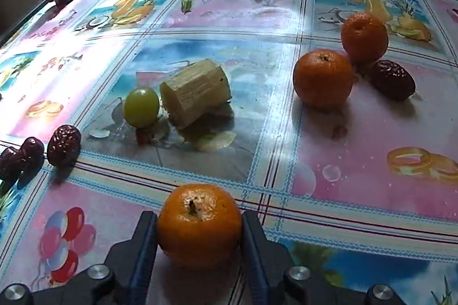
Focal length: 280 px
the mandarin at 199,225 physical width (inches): 1.3
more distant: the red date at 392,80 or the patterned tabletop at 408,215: red date
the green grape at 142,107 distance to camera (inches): 6.6
